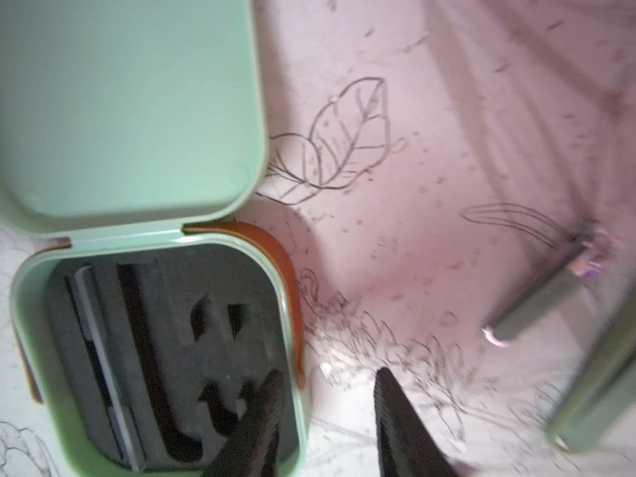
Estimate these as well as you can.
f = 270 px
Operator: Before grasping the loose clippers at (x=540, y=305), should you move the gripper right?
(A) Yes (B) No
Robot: (A)
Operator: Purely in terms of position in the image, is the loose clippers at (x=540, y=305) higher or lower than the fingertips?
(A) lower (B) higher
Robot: (B)
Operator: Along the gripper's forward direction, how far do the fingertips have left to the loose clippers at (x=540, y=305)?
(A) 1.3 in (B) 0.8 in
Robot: (B)
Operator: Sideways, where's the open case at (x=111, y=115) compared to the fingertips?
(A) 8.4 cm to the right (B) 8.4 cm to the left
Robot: (B)
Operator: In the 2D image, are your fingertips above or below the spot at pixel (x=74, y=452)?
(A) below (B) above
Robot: (B)
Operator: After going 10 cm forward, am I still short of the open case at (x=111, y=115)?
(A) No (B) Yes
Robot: (A)
